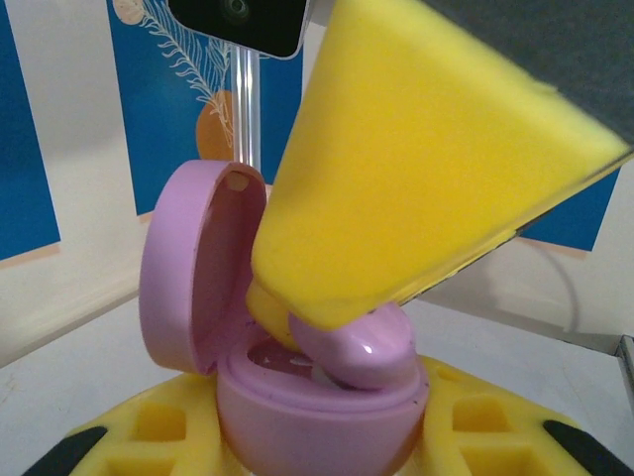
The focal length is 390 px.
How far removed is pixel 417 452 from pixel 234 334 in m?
0.040

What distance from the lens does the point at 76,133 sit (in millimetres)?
526

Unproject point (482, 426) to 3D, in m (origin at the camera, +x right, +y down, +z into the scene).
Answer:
(0.029, 0.033, 0.067)

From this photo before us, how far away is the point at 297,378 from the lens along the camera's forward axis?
62 mm

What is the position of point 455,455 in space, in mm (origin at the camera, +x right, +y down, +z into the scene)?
(19, 30, 53)

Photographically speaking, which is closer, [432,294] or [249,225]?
[249,225]

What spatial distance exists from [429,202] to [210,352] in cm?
4.9

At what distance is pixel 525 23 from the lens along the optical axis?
0.041 m

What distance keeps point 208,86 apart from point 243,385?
2.458ft

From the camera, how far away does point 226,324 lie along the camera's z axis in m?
0.082

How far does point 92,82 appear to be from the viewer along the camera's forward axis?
1.737ft

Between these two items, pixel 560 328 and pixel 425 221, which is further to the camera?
pixel 560 328

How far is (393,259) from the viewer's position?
44mm

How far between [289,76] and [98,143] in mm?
367

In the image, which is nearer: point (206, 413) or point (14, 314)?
point (206, 413)

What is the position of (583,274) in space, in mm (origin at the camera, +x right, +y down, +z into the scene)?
(420, 58, 608)

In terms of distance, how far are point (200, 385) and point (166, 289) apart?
0.092ft

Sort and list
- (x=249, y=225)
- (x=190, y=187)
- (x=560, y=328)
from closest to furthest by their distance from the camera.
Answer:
1. (x=190, y=187)
2. (x=249, y=225)
3. (x=560, y=328)

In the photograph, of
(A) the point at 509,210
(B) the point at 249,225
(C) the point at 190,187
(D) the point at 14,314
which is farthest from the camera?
(D) the point at 14,314

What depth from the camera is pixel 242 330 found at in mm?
81

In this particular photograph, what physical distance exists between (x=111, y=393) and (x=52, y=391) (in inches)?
2.76

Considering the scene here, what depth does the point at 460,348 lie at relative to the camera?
56.0cm

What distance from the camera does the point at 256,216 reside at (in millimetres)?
100
